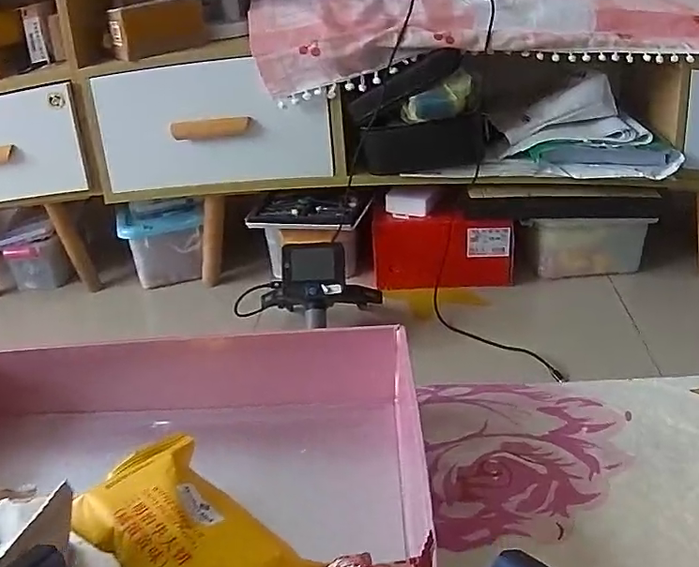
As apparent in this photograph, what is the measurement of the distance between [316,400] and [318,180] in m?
0.755

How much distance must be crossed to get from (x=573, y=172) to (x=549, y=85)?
0.172 meters

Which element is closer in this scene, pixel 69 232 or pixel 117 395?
pixel 117 395

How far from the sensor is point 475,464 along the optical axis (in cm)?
32.5

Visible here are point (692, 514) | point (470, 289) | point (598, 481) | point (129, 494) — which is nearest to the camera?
point (129, 494)

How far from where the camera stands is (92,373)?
1.182 feet

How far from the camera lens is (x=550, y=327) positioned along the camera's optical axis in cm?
104.2

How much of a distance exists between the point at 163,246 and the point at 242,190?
194mm

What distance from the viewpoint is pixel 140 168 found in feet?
3.534

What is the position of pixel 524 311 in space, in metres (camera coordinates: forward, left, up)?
(1.080, -0.276, -0.040)

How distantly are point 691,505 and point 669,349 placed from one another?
29.98 inches

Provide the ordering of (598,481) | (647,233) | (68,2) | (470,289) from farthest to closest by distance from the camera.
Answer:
(647,233), (470,289), (68,2), (598,481)

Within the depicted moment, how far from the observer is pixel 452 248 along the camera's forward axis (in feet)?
3.679

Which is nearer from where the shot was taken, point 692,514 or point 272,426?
point 692,514

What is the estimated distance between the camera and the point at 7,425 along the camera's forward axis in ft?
1.184

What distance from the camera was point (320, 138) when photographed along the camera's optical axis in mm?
1051

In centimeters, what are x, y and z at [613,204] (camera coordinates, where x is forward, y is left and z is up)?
(109.4, -43.4, 14.0)

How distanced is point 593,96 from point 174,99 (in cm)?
65.3

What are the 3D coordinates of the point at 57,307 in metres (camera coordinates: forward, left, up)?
(1.179, 0.522, -0.034)

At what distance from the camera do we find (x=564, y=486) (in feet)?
1.008

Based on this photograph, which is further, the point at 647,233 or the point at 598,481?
the point at 647,233

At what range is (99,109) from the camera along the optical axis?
3.372ft

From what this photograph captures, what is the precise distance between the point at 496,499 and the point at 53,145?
3.227 ft
